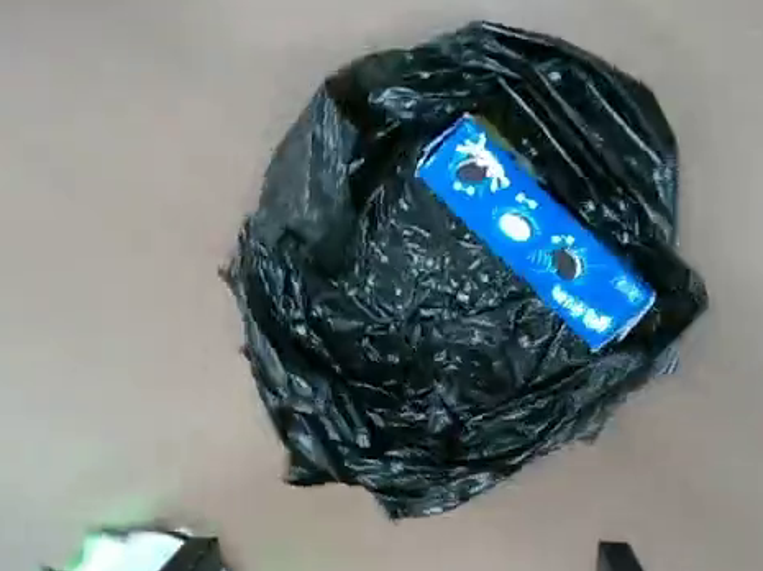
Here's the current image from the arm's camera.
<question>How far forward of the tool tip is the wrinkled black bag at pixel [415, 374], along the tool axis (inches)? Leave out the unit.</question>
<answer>14.8</answer>
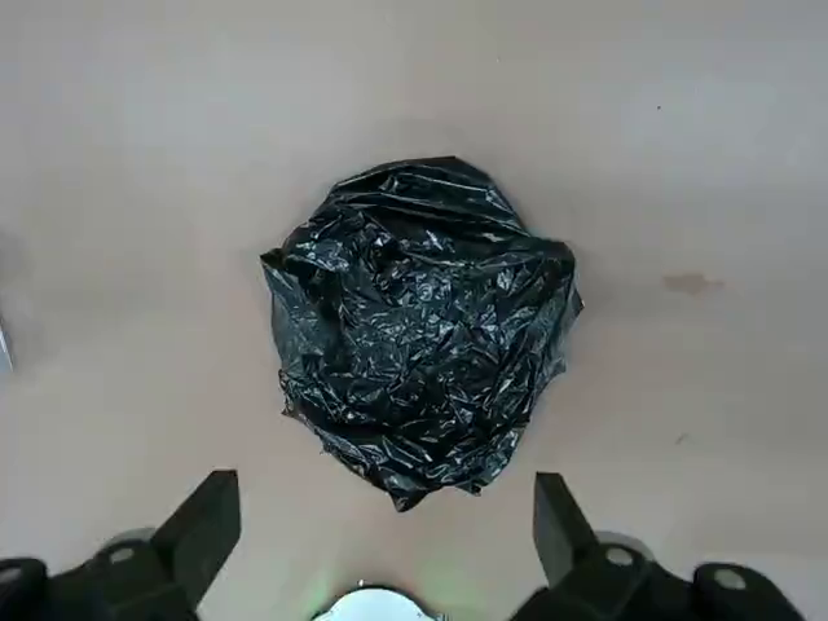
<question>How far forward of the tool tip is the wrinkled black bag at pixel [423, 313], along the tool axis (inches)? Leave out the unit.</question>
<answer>16.4</answer>
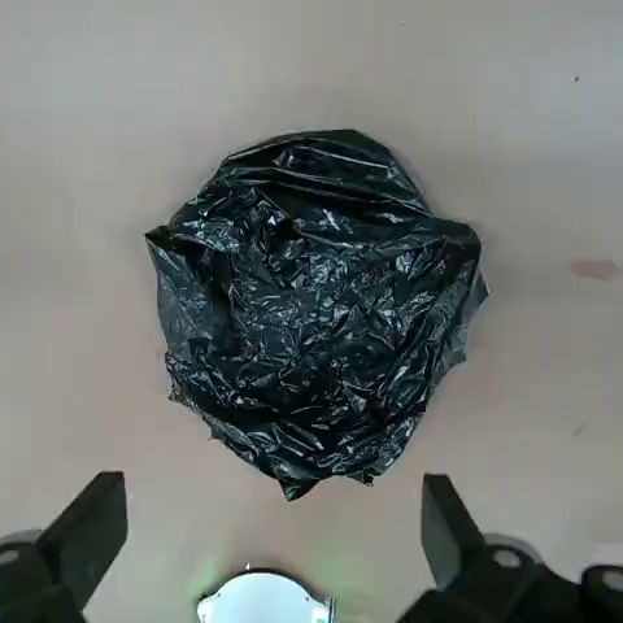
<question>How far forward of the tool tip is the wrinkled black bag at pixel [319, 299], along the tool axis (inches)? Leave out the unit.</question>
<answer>15.5</answer>
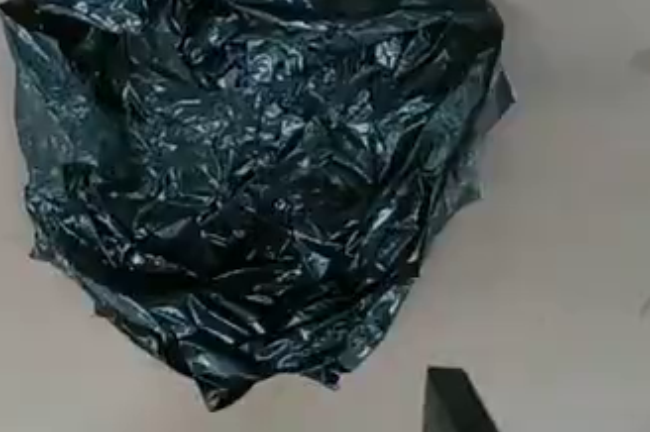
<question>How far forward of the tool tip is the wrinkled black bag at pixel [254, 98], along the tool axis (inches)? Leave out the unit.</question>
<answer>15.7</answer>
